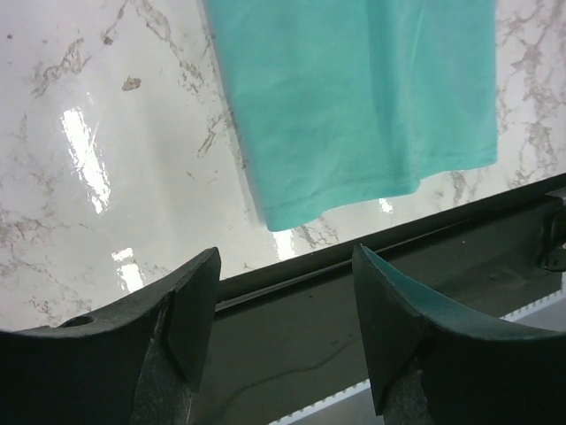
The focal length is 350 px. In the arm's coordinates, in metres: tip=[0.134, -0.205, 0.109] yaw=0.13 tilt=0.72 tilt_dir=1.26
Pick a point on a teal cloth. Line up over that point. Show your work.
Teal cloth: at (360, 97)
Spot straight below the gripper: (235, 209)
Error right in the picture ≈ 0.094 m
Error up in the picture ≈ 0.076 m
Picture right, in the arm's axes = (cos(yaw), sin(yaw)) = (cos(0.13), sin(0.13)) = (0.992, 0.130)
Picture up, in the arm's axes = (-sin(yaw), cos(yaw)) = (-0.130, 0.992)
Move = error right × picture right + error up × picture up = 0.094 × (0.992, 0.130) + 0.076 × (-0.130, 0.992) = (0.083, 0.088) m
New position = tip + move = (0.134, -0.205) + (0.083, 0.088) = (0.217, -0.117) m
Length of the move = √(0.083² + 0.088²) = 0.121 m
Lined up before moving (within 0.02 m)? 0.121 ≥ 0.02, so no
